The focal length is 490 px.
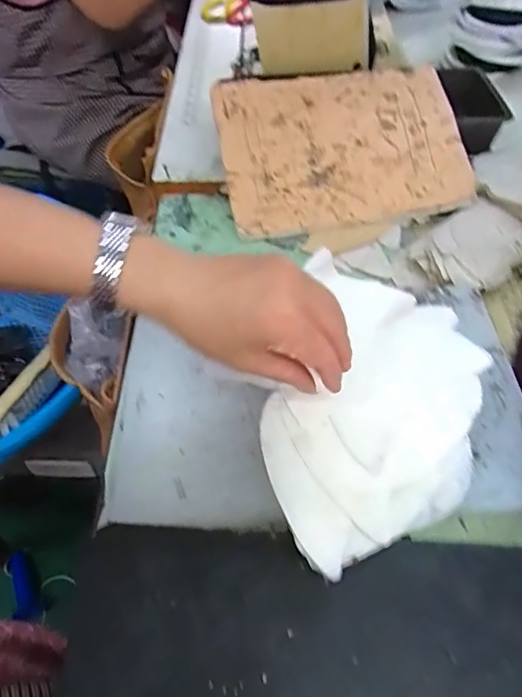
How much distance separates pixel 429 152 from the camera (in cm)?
50.5

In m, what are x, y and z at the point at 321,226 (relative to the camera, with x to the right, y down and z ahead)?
(0.061, -0.123, 0.491)

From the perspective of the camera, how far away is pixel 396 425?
0.330 metres

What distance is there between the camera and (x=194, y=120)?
63.9cm

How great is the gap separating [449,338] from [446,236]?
5.66 inches

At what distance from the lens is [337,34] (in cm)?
55.2

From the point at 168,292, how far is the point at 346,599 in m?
0.198

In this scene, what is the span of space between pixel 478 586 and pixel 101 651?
0.695ft

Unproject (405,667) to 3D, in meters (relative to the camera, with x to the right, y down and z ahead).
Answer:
(0.077, 0.171, 0.263)

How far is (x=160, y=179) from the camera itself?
22.04 inches

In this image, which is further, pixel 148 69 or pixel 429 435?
pixel 148 69

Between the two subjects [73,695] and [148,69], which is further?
[148,69]

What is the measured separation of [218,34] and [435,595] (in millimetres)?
803

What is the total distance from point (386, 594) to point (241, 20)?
32.51 inches

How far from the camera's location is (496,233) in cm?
46.9

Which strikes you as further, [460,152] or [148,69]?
[148,69]

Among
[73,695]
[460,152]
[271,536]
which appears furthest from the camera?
[460,152]

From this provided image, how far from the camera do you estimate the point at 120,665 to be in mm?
254

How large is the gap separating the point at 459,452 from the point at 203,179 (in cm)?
40.8

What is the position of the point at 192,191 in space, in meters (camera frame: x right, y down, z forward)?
(-0.076, -0.175, 0.542)

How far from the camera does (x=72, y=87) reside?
838 mm

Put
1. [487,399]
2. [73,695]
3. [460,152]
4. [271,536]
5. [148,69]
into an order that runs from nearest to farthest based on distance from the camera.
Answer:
[73,695] → [271,536] → [487,399] → [460,152] → [148,69]

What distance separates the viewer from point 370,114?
0.508 meters
